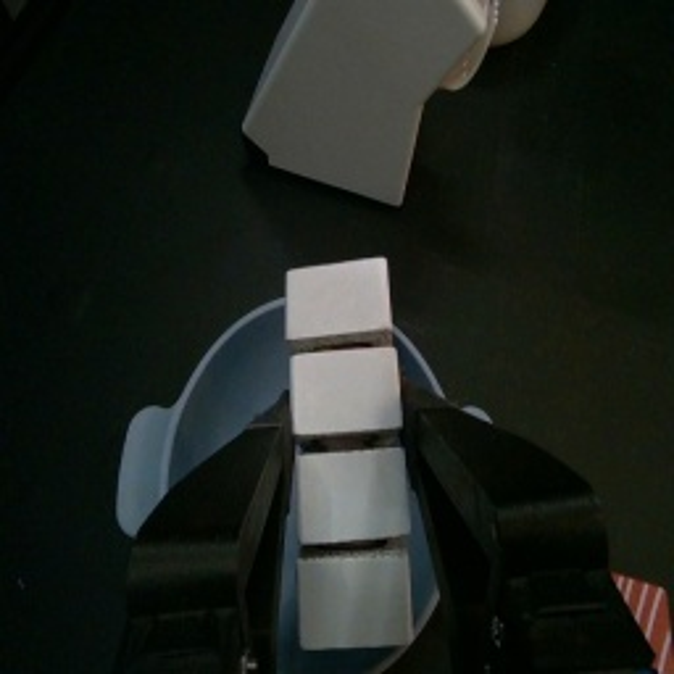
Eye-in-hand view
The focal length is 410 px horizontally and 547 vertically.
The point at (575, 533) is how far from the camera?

Approx. 0.072 metres.

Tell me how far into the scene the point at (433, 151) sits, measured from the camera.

Approx. 0.284 metres.

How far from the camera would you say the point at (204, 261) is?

Approx. 0.253 metres.

